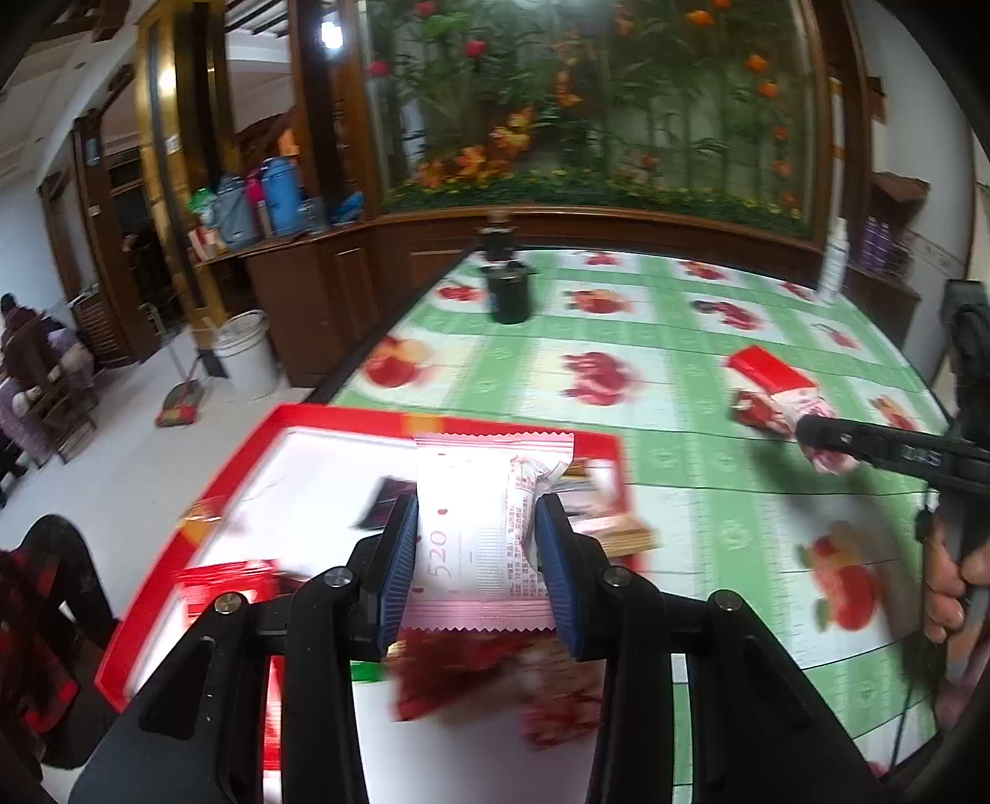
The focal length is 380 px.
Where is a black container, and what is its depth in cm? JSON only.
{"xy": [507, 283], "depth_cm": 41.6}
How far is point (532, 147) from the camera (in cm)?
111.1
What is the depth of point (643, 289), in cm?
51.0
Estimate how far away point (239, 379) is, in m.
1.67
